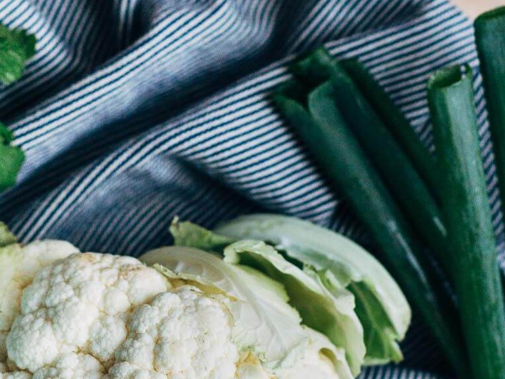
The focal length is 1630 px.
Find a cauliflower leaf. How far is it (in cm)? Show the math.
Pixel: (336, 270)
Endpoints: (243, 216), (407, 329)
Size in the image = sqrt((407 - 243)**2 + (329 - 216)**2) = 199 px
True size ~ 6.5 cm
Distance = focal length * true size / size in the image = 1630 * 6.5 / 199 = 53.2 cm
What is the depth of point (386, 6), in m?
0.560
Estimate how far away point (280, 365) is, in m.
0.494
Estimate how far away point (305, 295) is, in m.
0.519
